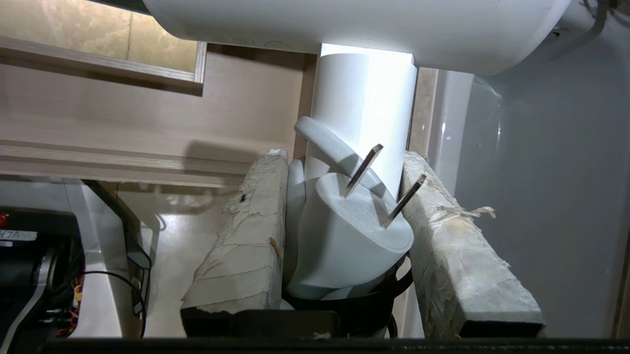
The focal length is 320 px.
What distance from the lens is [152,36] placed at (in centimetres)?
88.1

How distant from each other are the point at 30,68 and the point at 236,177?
440mm

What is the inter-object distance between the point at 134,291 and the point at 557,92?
1274 millimetres

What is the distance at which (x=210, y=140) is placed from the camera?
2.440ft

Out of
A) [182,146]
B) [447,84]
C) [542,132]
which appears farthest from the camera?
[542,132]

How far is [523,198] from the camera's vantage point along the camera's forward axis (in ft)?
3.354

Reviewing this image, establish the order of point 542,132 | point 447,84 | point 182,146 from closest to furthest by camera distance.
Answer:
point 447,84
point 182,146
point 542,132

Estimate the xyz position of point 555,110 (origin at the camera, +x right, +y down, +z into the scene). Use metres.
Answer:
(0.712, -0.197, 0.924)

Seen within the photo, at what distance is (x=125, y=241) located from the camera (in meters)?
0.737

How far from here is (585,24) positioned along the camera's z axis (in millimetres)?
700

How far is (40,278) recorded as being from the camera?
2.318 feet

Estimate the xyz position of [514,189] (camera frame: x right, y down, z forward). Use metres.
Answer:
(0.665, 0.041, 1.050)

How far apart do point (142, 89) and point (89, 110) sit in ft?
0.369

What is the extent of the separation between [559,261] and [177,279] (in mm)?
1171

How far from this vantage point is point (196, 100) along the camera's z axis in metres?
0.721

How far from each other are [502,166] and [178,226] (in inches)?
42.76

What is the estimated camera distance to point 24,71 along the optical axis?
598mm

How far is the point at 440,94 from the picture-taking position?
0.581m

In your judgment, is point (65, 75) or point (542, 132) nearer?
point (65, 75)

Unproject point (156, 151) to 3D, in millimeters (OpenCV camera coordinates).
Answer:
(-357, -58, 704)

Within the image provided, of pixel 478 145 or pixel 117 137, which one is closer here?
pixel 117 137

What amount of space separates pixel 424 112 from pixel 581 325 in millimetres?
861

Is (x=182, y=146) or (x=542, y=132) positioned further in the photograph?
(x=542, y=132)
